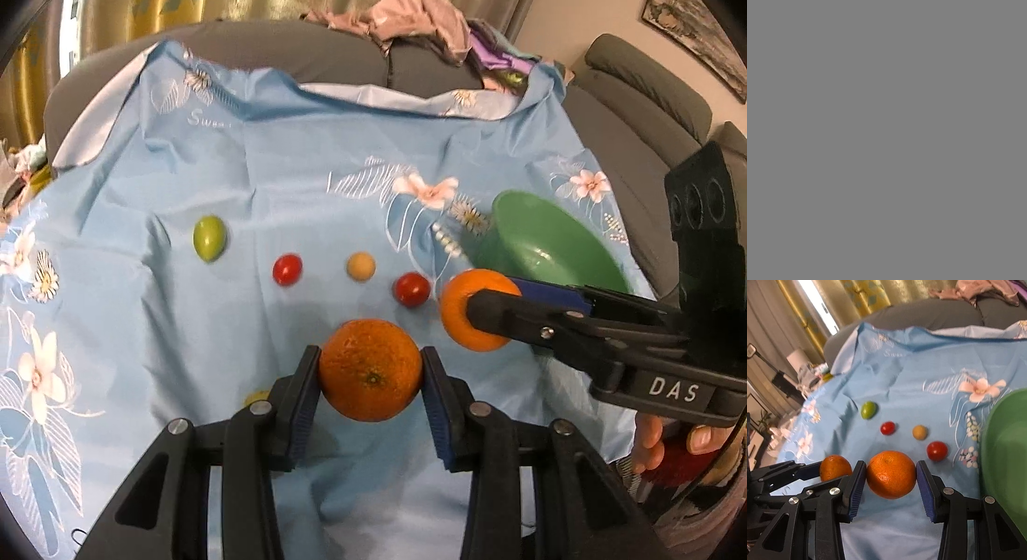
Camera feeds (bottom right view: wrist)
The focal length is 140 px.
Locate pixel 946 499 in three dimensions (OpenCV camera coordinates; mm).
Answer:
(33, 45, 67)

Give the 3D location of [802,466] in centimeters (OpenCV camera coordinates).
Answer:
(-10.6, 5.7, 14.9)

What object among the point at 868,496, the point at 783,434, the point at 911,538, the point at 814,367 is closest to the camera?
the point at 911,538

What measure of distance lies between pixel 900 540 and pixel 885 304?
114.0 cm

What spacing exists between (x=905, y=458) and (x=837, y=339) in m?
0.705

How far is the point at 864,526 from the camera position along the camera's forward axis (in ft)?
0.489

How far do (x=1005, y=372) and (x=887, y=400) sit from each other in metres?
0.304

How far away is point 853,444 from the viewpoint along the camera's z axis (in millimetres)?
301

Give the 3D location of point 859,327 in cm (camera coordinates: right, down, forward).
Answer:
(-11.6, -38.7, 50.2)

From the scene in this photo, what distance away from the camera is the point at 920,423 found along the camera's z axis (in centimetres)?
26.8

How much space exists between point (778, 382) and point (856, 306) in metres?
0.973

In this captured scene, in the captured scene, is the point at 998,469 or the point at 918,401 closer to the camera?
the point at 998,469

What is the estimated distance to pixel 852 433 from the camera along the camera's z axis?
1.076ft

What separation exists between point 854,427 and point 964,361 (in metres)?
0.347

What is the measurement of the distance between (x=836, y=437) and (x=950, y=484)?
0.248m

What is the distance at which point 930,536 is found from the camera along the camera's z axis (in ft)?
0.381

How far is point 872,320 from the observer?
19.74 inches

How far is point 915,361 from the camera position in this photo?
1.443ft

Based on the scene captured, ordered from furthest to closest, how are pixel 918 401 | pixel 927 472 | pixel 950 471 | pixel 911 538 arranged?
1. pixel 918 401
2. pixel 950 471
3. pixel 911 538
4. pixel 927 472

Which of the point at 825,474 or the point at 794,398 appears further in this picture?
the point at 794,398

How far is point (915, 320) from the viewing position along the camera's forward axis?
443mm

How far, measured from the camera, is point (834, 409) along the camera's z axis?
389mm
